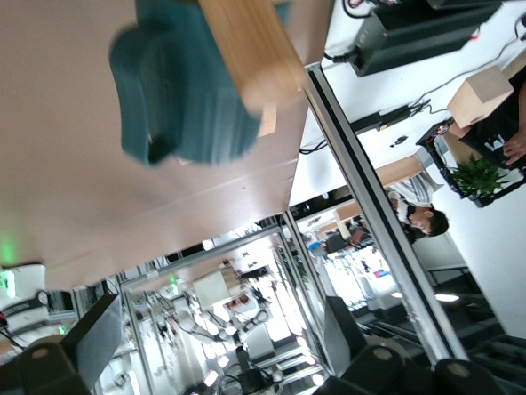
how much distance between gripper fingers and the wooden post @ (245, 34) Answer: 12 centimeters in a straight line.
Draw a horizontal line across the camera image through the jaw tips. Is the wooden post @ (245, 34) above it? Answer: Yes.
